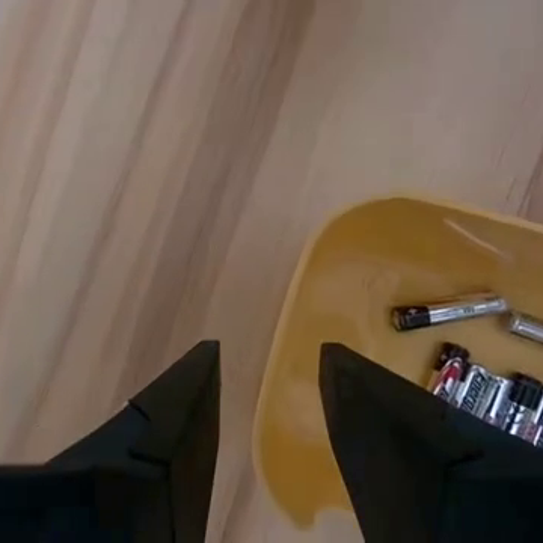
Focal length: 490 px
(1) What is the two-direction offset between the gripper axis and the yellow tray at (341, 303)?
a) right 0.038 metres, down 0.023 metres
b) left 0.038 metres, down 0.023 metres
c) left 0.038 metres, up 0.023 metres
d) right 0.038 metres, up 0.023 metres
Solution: a
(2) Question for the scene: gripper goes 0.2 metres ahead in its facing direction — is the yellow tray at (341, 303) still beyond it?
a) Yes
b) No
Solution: b
